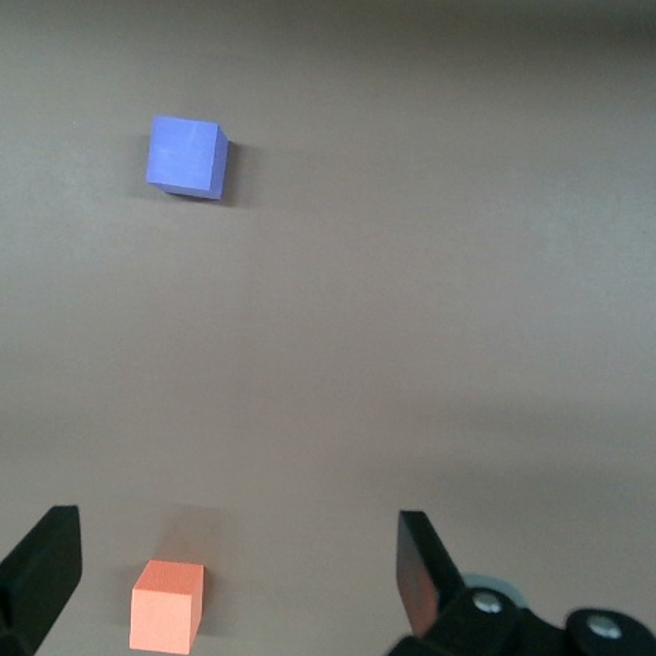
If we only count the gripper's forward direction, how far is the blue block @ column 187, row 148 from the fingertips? approximately 34.1 centimetres
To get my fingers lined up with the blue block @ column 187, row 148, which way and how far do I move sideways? left 6.8 centimetres
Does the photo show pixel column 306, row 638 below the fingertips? yes
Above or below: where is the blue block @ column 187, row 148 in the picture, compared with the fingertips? above
